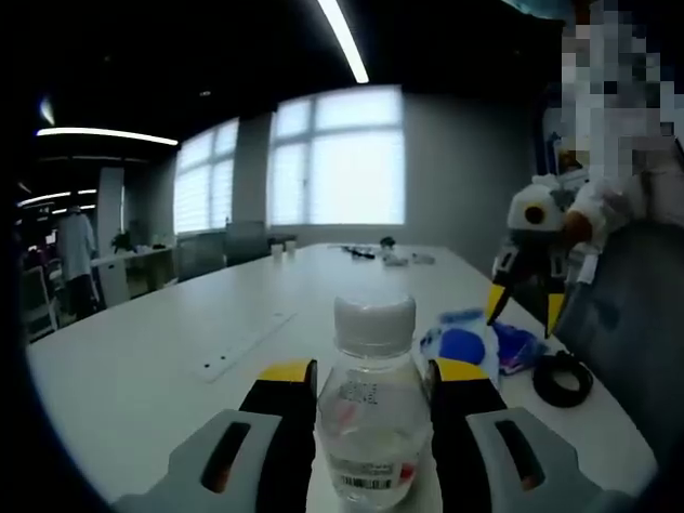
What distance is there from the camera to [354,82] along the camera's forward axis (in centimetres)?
233.4

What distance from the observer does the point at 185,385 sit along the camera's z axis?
23.0cm

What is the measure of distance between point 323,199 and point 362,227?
1.918 feet

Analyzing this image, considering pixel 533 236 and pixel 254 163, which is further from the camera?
pixel 254 163

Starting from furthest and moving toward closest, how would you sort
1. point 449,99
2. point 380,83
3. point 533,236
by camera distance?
point 380,83 > point 449,99 > point 533,236

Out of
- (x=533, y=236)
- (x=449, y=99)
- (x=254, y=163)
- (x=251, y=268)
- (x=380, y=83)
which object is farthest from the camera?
(x=254, y=163)

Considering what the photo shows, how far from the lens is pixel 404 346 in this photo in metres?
0.081

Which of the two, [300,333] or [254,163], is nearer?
[300,333]

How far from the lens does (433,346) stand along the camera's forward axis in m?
0.329

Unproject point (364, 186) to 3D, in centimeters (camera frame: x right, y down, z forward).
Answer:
(24.2, -79.1, 251.0)

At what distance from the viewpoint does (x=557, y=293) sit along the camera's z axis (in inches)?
6.07

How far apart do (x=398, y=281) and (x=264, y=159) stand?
280.4cm

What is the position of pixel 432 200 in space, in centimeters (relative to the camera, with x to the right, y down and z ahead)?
(95.9, -60.7, 227.9)

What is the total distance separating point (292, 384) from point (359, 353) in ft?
0.105

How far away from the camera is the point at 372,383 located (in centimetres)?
7.8

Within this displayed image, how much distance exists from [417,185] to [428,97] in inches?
45.24

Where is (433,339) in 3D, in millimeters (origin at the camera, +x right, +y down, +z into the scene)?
(154, 141, 351)

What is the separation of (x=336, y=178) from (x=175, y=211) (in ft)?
10.885

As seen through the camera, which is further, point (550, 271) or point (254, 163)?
point (254, 163)

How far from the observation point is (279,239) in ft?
8.754

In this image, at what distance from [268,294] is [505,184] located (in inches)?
101.34

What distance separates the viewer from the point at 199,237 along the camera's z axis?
1949mm

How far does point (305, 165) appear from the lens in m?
2.682
